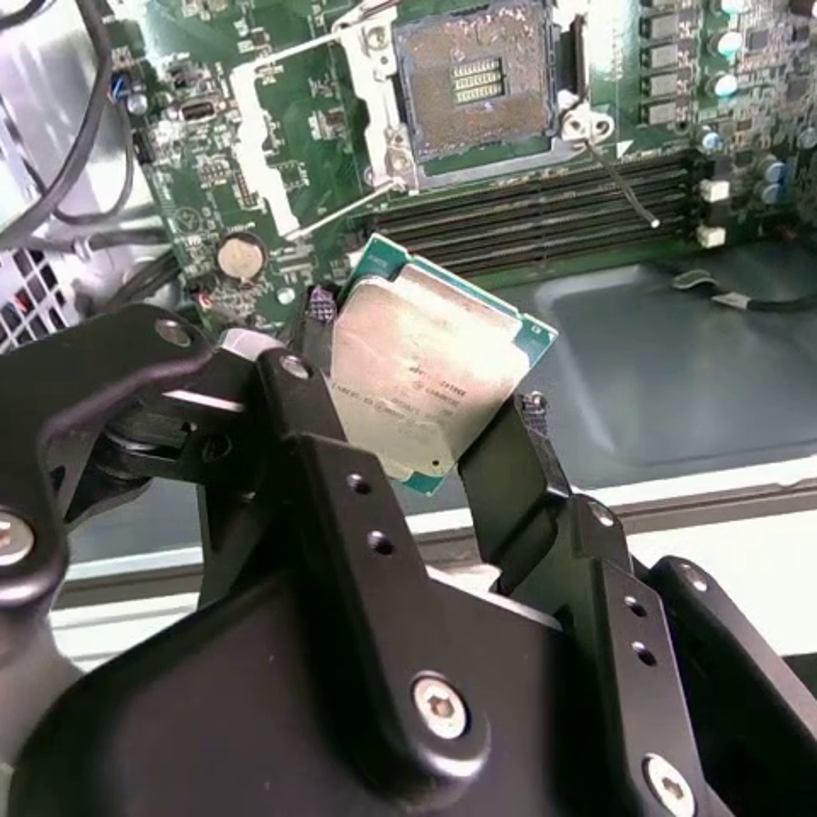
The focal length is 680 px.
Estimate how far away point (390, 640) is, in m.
0.067
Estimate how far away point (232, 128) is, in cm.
27.6
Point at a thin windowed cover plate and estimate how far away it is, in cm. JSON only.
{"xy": [266, 154], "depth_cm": 28.0}
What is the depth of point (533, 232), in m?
0.295
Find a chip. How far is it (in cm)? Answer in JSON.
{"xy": [424, 383], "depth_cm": 14.8}
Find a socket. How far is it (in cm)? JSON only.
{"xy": [475, 82], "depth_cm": 26.1}
